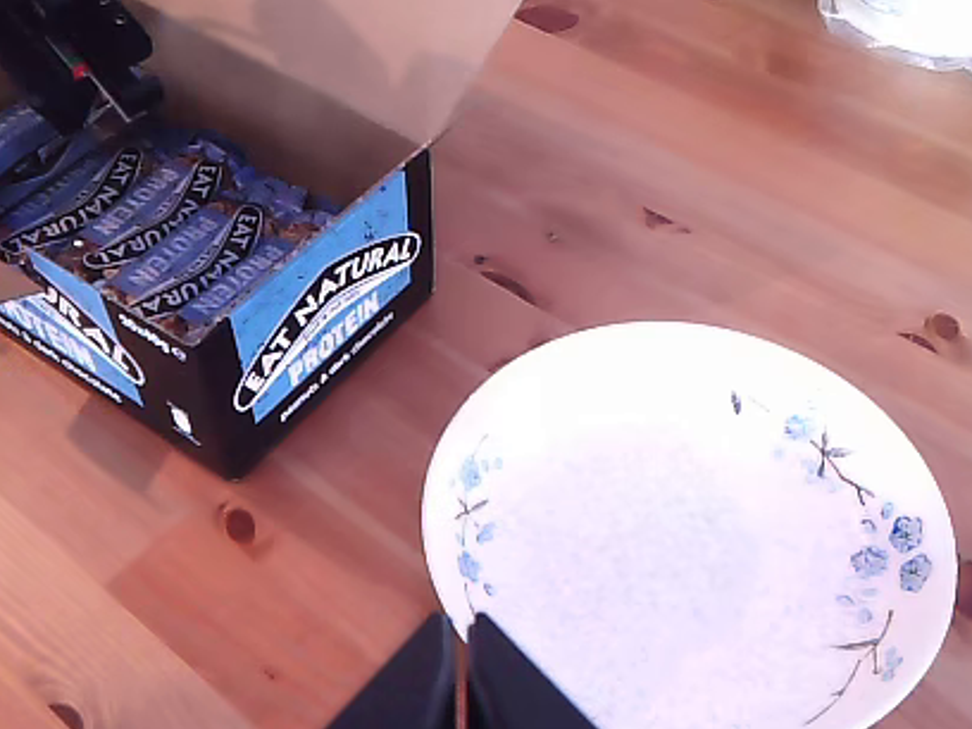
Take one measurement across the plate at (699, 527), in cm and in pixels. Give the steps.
Real span ≈ 19.1 cm
Edges: (482, 386), (908, 691)
Span in the image = √((908 − 482)² + (691 − 386)²) = 524 px
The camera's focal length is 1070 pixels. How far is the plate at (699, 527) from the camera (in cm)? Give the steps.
Distance = focal length × real span / span in the image = 1070 × 19.1 / 524 = 39.0 cm
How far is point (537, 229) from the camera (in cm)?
55.4
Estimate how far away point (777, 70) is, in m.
0.63
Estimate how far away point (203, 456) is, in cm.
45.3
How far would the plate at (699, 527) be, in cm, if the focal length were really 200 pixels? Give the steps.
Distance = focal length × real span / span in the image = 200 × 19.1 / 524 = 7.3 cm
